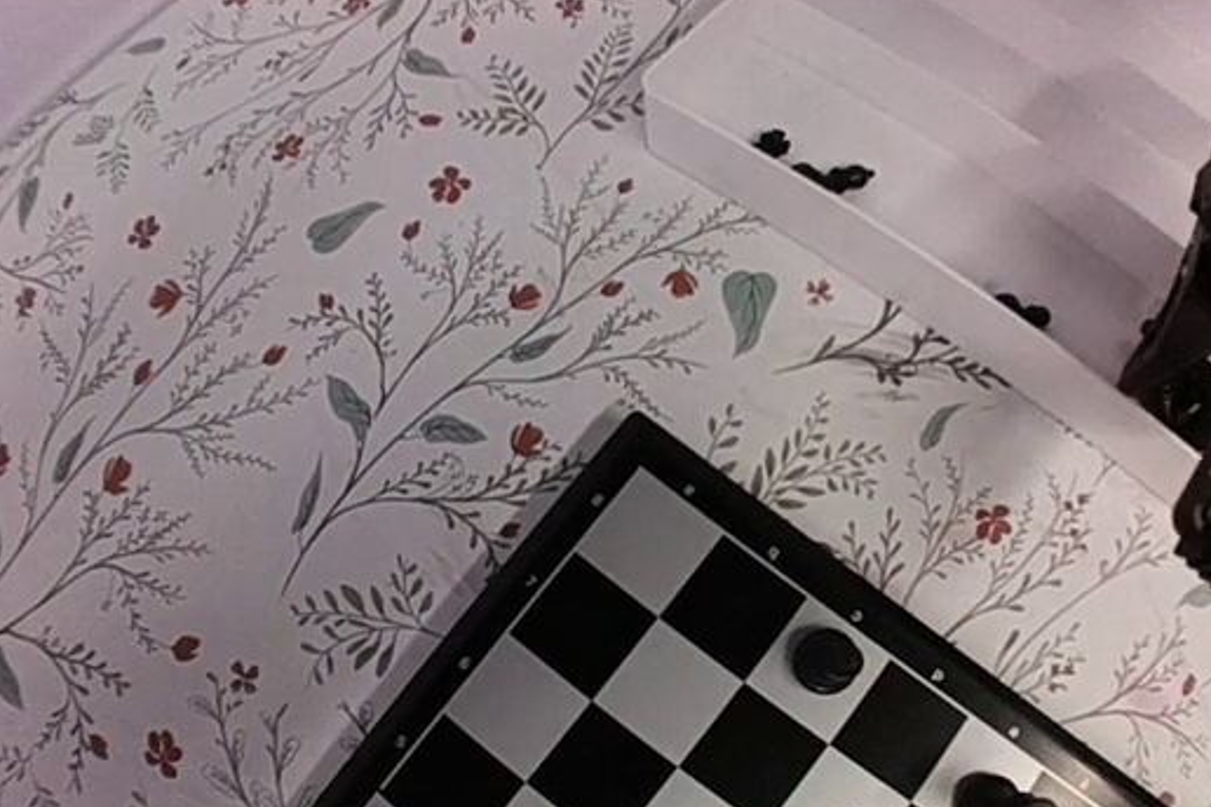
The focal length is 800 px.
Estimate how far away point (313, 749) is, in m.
0.227
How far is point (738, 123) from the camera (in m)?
0.301
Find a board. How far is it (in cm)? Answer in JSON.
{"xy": [611, 693], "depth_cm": 22.3}
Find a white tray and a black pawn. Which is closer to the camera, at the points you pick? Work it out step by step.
White tray: at (1033, 83), depth ≈ 31.8 cm
Black pawn: at (824, 658), depth ≈ 22.6 cm
Depths: 22.6 < 31.8
Closer to the camera: black pawn
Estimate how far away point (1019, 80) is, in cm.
31.7
